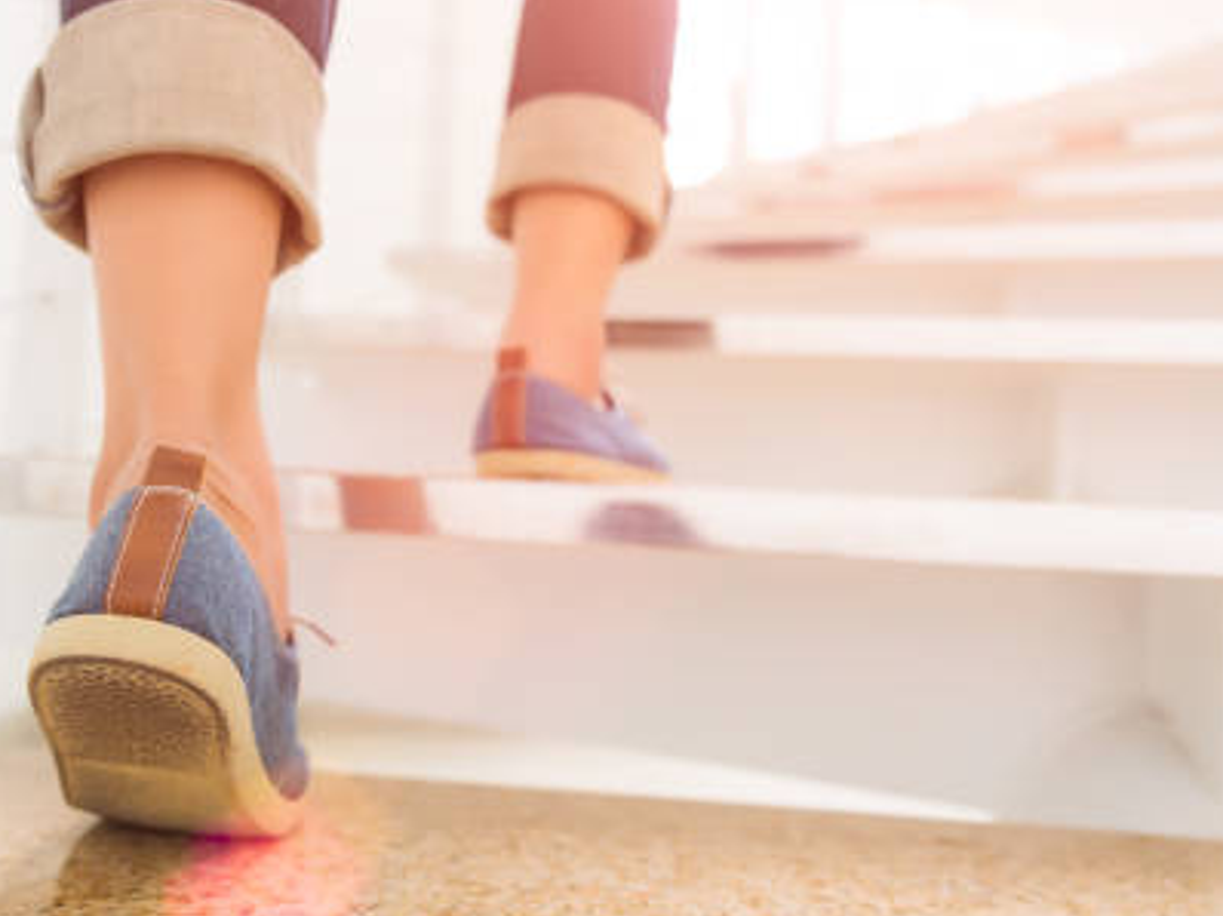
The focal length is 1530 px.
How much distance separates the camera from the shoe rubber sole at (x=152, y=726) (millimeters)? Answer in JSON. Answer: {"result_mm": 586}
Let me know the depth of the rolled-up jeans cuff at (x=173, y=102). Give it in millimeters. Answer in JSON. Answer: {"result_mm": 579}
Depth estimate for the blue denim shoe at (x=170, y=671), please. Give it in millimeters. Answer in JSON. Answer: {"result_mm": 561}
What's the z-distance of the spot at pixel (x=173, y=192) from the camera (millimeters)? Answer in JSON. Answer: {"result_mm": 597}
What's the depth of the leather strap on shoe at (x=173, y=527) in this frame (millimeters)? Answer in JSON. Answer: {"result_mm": 586}
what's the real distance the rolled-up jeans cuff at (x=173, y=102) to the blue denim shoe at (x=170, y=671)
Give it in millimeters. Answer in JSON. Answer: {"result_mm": 213}
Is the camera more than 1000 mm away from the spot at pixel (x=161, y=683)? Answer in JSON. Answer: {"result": false}
